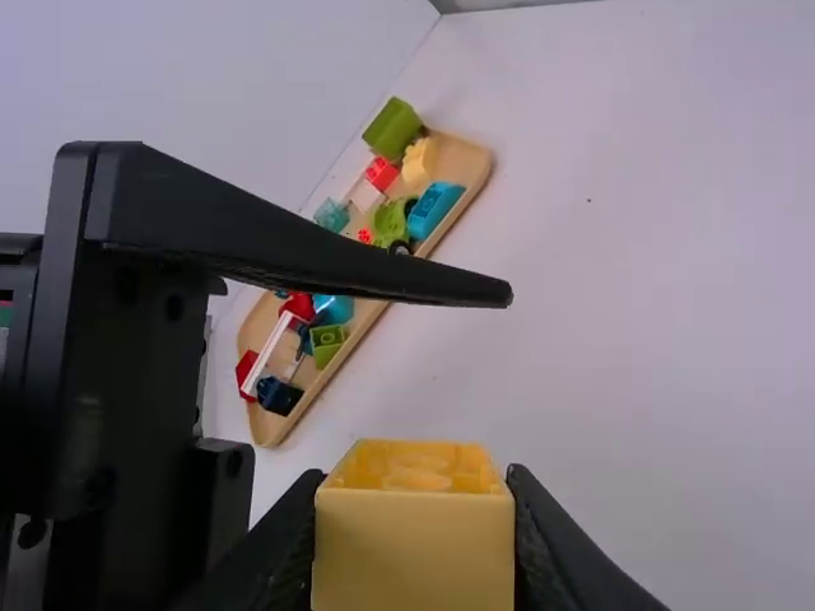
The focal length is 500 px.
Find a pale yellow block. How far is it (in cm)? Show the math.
Pixel: (420, 158)
Edges: (411, 185), (427, 136)
Size in the image = sqrt((427 - 411)**2 + (185 - 136)**2) = 52 px
Physical size ~ 5.9 cm
Depth = focal length * physical size / size in the image = 500 * 5.9 / 52 = 56.7 cm
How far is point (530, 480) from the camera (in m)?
0.082
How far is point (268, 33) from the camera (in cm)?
67.8
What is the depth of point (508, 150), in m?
0.460
